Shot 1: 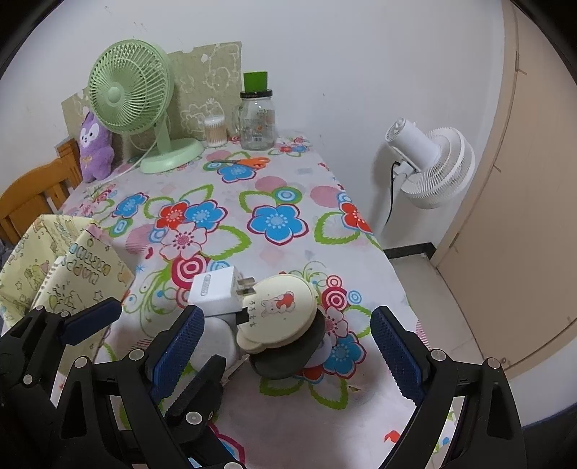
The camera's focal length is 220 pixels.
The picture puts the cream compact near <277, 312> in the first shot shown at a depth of 179mm.
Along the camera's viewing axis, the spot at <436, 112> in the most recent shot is 559mm out.
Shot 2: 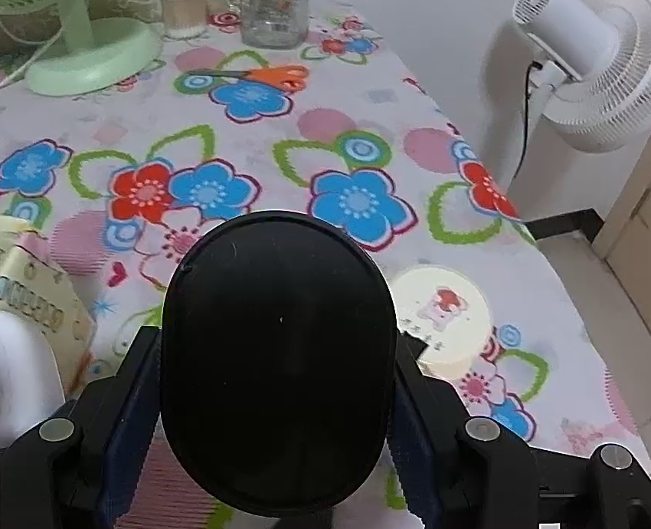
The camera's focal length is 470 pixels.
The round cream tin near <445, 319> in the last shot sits 280mm from the camera.
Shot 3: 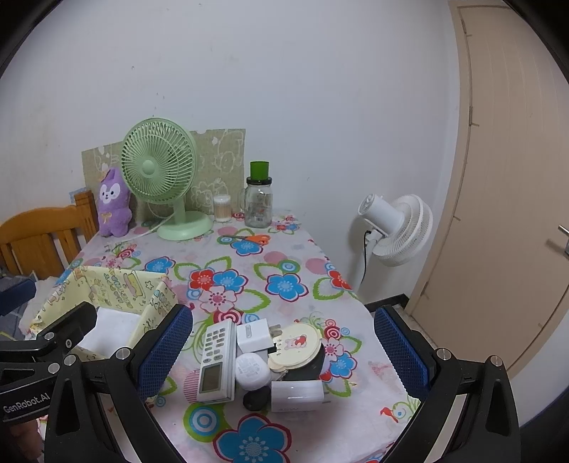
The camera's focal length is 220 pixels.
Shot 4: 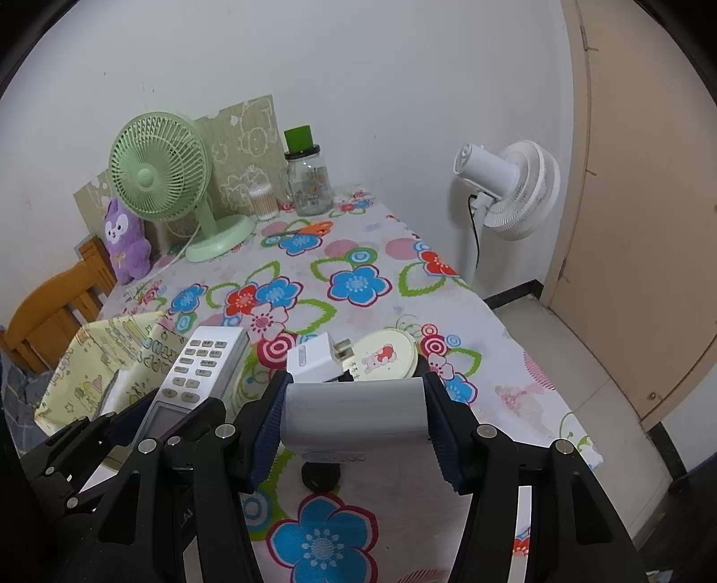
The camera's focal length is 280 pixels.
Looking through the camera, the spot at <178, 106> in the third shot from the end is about 416mm away.
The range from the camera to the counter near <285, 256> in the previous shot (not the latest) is 505mm.
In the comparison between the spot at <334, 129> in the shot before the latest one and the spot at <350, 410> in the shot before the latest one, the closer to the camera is the spot at <350, 410> in the shot before the latest one.
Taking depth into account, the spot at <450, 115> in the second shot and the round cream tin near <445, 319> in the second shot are 653mm apart.
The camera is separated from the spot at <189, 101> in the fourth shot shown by 400mm.
